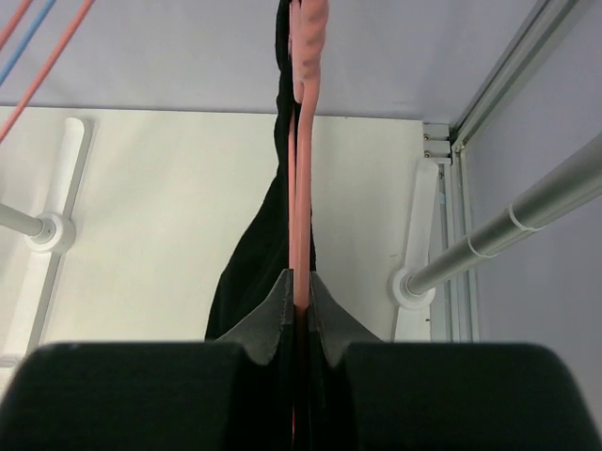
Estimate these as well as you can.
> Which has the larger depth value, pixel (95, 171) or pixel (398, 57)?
Pixel (95, 171).
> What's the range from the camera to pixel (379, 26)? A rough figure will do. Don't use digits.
Forty-one centimetres.
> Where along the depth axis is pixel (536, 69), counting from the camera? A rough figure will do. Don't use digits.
Forty-one centimetres.
